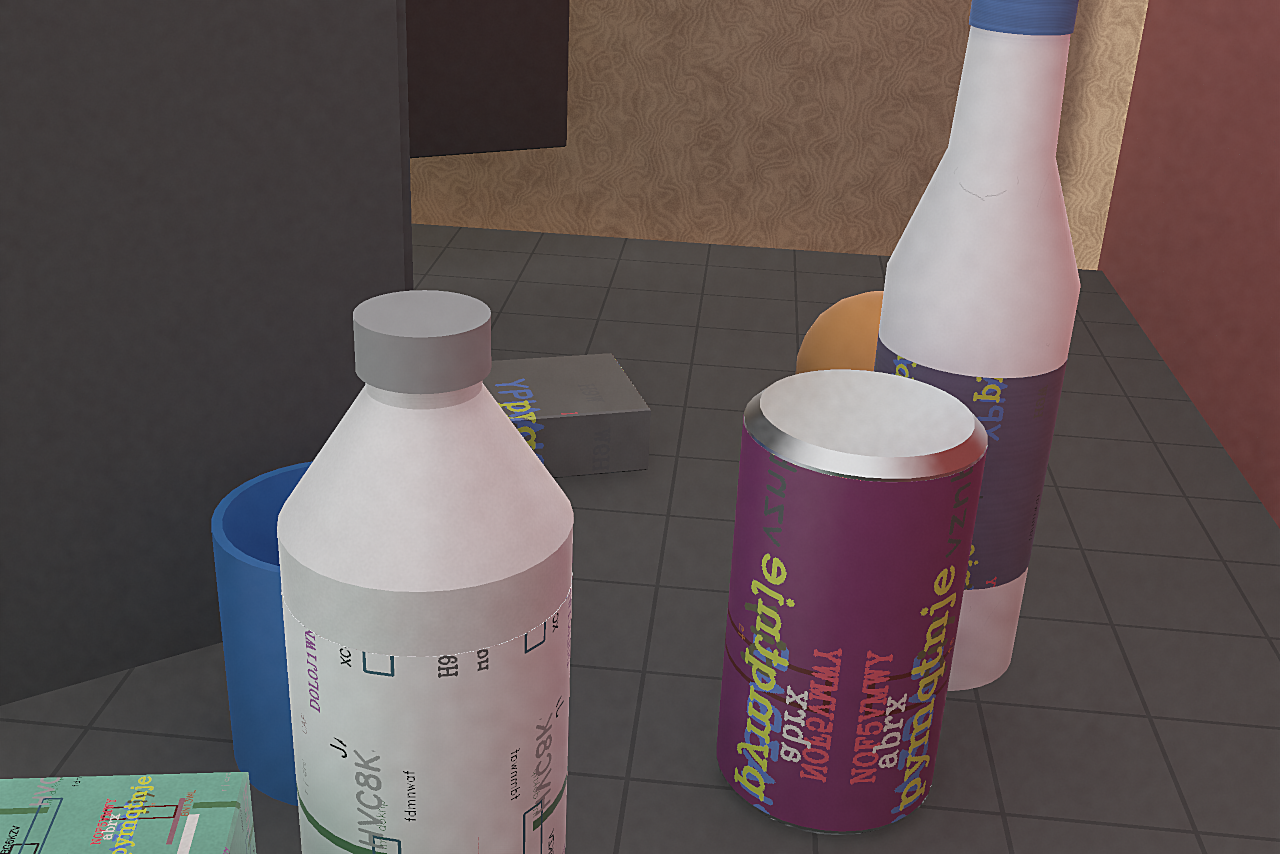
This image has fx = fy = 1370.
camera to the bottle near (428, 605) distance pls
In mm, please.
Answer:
293
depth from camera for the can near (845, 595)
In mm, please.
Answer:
359
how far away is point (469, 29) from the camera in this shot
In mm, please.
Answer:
771
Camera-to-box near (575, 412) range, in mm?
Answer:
586
